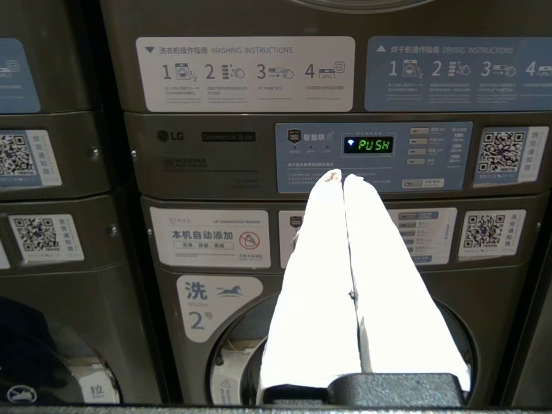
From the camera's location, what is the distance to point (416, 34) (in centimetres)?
47.0

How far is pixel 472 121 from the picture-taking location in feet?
1.681

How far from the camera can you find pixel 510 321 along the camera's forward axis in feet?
2.232

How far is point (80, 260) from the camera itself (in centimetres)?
66.1

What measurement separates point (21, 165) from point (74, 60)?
0.178 metres

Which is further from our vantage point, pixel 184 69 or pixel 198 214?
pixel 198 214

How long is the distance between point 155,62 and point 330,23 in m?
0.233

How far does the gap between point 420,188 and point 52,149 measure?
1.795ft

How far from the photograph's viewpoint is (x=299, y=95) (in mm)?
510

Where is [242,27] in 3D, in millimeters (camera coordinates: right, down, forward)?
(-41, -226, 483)

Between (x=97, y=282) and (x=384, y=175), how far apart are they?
1.704ft

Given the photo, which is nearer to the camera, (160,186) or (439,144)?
(439,144)

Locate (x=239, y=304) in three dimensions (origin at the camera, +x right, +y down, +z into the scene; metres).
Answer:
(-0.062, 0.170, 0.666)

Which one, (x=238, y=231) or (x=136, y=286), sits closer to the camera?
(x=238, y=231)

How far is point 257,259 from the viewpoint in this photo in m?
0.623

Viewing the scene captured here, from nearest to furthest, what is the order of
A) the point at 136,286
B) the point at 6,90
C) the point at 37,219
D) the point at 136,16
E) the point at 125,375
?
the point at 136,16 → the point at 6,90 → the point at 37,219 → the point at 136,286 → the point at 125,375

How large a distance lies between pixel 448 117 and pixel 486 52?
9.3cm

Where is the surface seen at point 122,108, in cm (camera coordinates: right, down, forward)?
(-21.8, -14.1, 56.2)

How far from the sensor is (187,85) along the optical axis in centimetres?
51.9

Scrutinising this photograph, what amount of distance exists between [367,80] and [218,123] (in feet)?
0.695

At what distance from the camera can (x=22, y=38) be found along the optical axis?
0.523m

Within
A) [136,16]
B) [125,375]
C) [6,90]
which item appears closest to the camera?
[136,16]

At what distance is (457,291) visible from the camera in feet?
2.095
